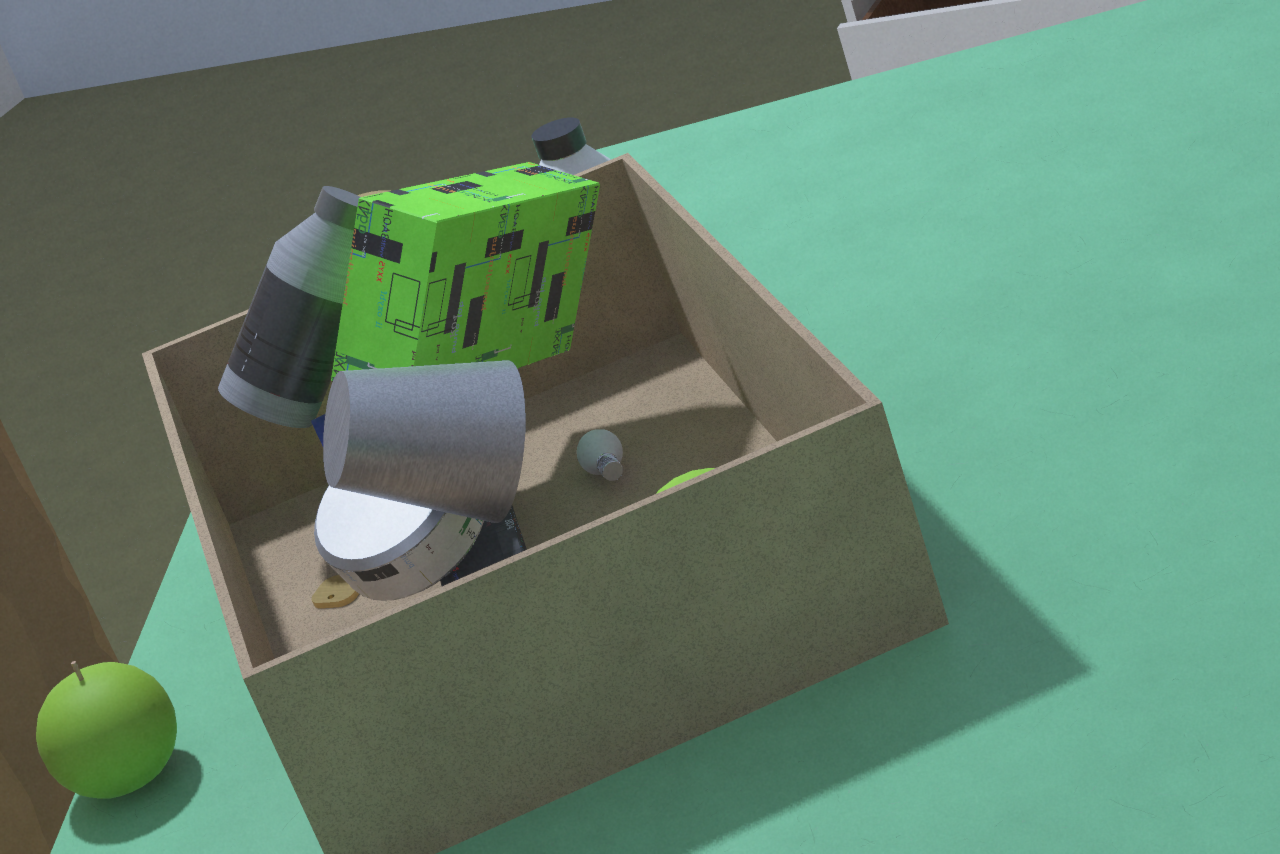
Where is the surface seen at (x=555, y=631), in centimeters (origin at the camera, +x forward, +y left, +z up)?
(109.6, 3.7, -8.9)

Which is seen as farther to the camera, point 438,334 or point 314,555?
point 314,555

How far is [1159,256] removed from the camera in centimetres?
140.4

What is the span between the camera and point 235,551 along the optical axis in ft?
4.579

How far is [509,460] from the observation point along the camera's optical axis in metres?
1.170

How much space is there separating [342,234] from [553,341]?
0.133 metres

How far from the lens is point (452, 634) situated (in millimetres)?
1082

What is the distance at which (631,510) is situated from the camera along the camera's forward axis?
108.5 cm

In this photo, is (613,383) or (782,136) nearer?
(613,383)

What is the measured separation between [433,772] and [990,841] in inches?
9.86

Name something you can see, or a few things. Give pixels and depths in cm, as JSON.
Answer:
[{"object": "box", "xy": [467, 270], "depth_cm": 127.0}, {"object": "bottle", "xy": [295, 318], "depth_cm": 133.0}]

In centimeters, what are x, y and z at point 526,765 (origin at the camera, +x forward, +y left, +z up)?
(111.7, 5.0, -15.0)

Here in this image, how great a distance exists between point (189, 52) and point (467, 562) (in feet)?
13.102

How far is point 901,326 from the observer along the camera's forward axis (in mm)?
1427

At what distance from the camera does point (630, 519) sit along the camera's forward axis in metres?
1.086

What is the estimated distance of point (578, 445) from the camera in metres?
1.369

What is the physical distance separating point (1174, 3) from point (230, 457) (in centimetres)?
72.8

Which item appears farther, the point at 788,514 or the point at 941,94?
the point at 941,94
